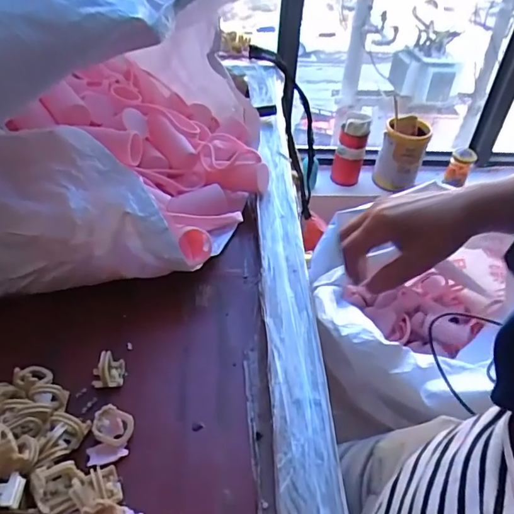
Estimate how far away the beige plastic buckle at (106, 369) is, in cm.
34.1
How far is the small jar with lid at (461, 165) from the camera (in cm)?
138.3
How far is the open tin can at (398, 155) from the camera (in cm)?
134.0
